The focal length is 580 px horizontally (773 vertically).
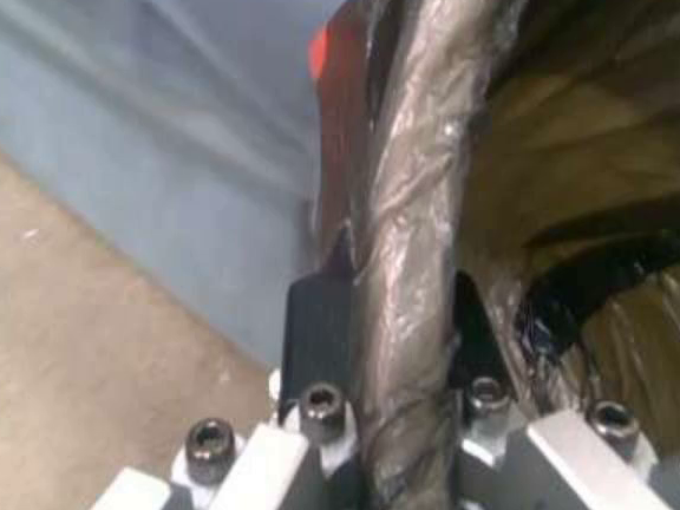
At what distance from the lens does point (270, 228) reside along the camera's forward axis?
0.453 meters

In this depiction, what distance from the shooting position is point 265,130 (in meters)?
0.380

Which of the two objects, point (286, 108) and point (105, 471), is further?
point (105, 471)

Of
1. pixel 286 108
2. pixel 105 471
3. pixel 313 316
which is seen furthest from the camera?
pixel 105 471

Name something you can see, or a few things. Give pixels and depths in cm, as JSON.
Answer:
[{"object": "sofa", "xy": [111, 51], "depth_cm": 41.2}]

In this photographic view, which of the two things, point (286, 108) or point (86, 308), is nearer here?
point (286, 108)

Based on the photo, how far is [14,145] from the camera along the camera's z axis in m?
0.602

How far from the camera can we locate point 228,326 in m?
0.555

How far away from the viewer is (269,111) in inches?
14.46

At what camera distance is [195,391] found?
532 mm

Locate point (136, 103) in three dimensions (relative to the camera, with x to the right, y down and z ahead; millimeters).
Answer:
(-160, -89, 452)

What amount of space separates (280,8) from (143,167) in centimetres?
22.3

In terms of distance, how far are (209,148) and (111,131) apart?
0.414 feet

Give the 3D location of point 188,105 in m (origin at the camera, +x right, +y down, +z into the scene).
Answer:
(-0.107, -0.079, 0.407)

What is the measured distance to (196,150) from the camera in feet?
1.474

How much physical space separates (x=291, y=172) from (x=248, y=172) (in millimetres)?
45

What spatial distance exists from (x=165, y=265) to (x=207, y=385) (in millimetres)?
97

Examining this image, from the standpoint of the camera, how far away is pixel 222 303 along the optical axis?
0.542 meters
